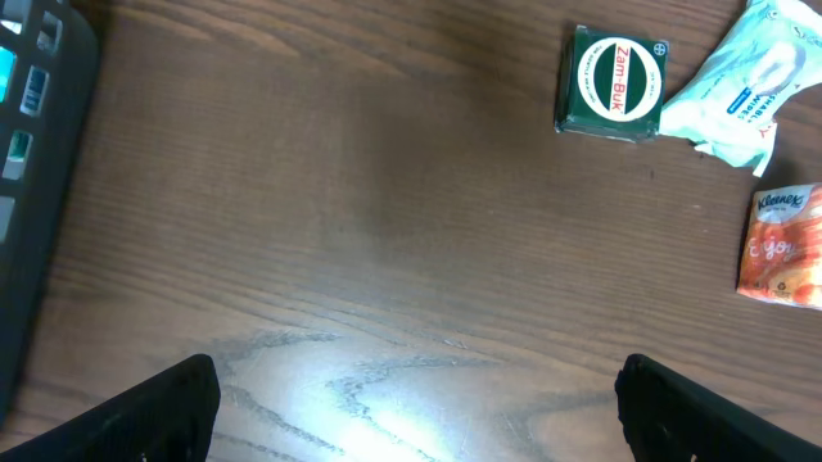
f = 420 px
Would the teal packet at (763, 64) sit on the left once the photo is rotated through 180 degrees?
yes

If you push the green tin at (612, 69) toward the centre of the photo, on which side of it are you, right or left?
right

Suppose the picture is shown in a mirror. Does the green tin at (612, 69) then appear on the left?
yes

